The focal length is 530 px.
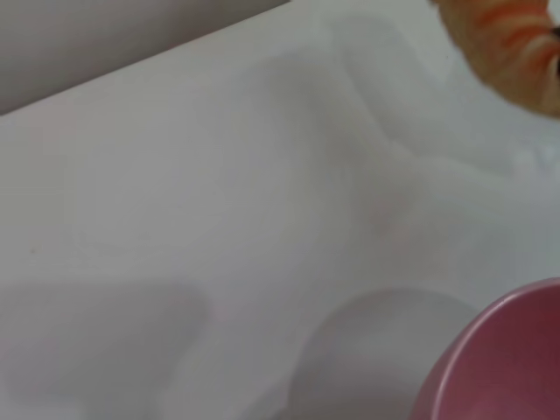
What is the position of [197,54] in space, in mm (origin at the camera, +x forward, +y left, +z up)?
(360, 52, 106)

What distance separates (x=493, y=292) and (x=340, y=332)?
0.316 ft

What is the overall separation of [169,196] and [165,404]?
111 millimetres

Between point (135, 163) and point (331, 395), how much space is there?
0.165 metres

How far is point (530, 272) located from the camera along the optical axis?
318mm

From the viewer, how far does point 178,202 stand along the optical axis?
297 millimetres

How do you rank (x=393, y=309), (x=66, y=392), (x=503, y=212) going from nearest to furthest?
(x=66, y=392) < (x=393, y=309) < (x=503, y=212)

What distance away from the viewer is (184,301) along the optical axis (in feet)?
0.882

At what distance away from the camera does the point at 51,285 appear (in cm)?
26.0

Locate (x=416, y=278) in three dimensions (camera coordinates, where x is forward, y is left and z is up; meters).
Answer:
(0.302, -0.080, -0.037)

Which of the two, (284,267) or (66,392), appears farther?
(284,267)

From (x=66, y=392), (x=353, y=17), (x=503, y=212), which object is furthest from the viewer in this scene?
(x=353, y=17)

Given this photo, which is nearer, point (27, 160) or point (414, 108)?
point (27, 160)

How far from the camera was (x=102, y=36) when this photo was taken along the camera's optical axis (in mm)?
344

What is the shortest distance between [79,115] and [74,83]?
0.054 meters

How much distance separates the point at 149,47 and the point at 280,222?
17.1 cm

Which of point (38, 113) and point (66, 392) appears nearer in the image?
point (66, 392)

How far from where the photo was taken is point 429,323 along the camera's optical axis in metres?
0.289

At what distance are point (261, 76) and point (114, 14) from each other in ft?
0.327

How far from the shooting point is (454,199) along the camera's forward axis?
0.337 metres

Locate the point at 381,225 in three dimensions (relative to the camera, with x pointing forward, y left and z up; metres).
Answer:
(0.316, -0.064, -0.008)

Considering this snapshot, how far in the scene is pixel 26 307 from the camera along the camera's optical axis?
25.3cm

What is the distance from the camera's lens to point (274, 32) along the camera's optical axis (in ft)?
1.264
